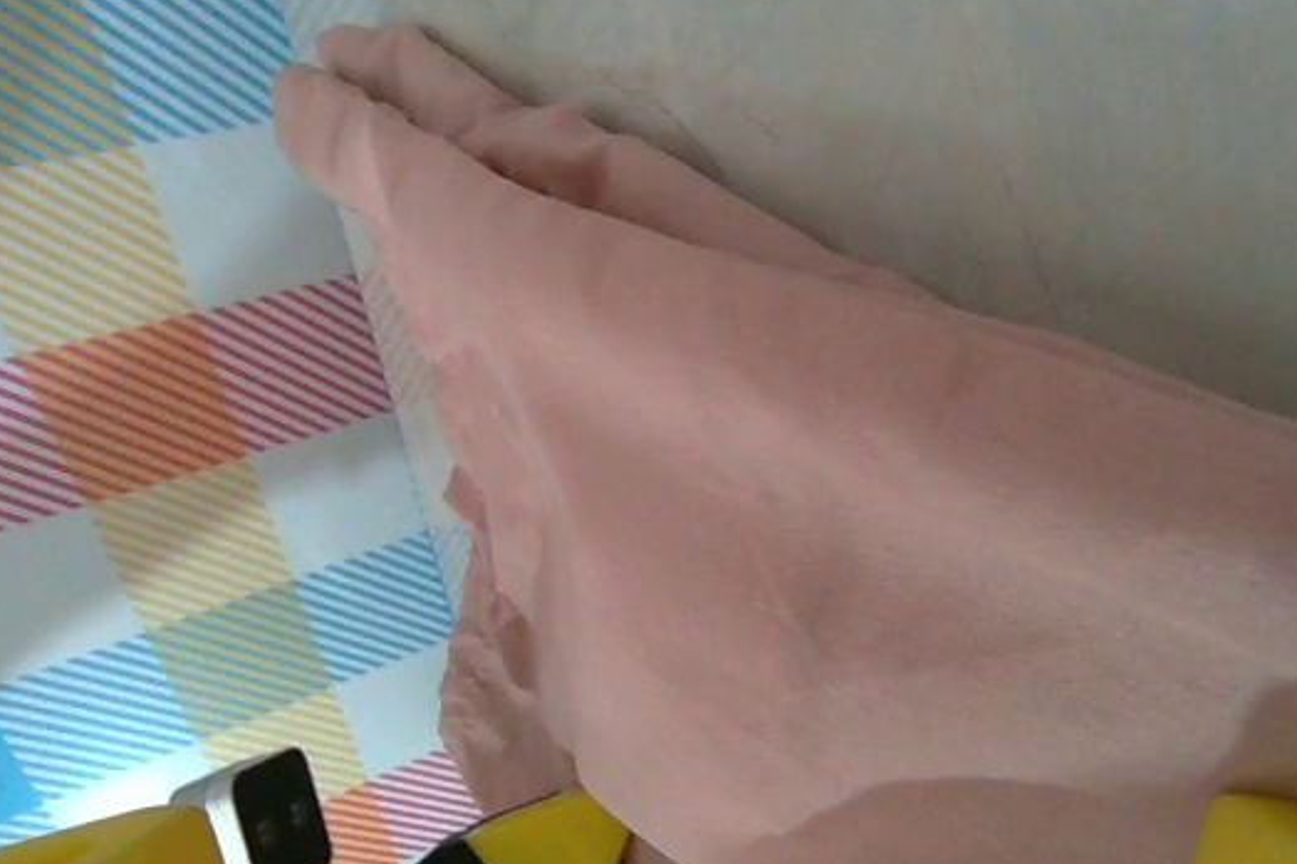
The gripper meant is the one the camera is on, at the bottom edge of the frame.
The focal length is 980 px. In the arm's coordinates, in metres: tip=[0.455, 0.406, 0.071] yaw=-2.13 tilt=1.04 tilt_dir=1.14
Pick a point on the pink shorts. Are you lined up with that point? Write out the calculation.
Pink shorts: at (899, 583)
Where the gripper would land if lowered vertically: (1002, 697)
Offset right in the picture ≈ -0.017 m
Offset up in the picture ≈ 0.006 m
Picture right, in the arm's axes = (cos(yaw), sin(yaw)) = (cos(-2.13), sin(-2.13)) = (-0.531, -0.848)
Picture up, in the arm's axes = (-sin(yaw), cos(yaw)) = (0.848, -0.531)
Move = offset right · picture right + offset up · picture up = -0.017 · (-0.531, -0.848) + 0.006 · (0.848, -0.531) = (0.014, 0.011) m
New position = tip + move = (0.455, 0.406) + (0.014, 0.011) = (0.469, 0.417) m
Distance to move = √(0.014² + 0.011²) = 0.018 m
Lined up (within 0.02 m)? 0.018 < 0.02, so yes
